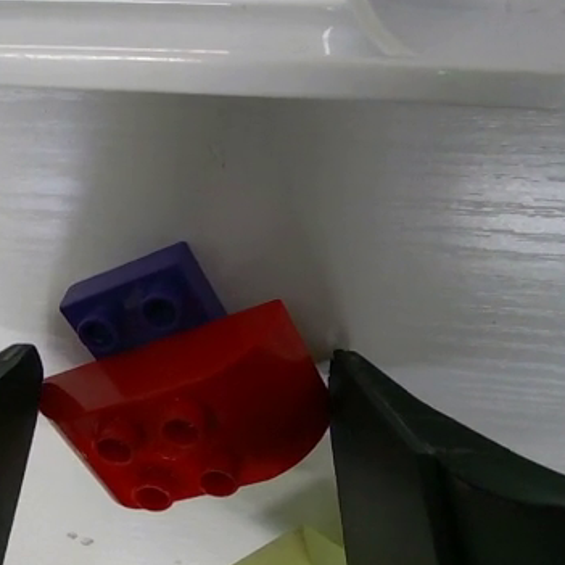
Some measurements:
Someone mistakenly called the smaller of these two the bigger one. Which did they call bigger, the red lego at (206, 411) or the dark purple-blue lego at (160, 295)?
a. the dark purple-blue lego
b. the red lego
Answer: a. the dark purple-blue lego
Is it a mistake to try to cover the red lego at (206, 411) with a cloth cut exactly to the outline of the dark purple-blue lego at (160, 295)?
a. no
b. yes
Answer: b. yes
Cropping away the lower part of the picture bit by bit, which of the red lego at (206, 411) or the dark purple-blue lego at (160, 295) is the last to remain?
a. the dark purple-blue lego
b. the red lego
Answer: a. the dark purple-blue lego
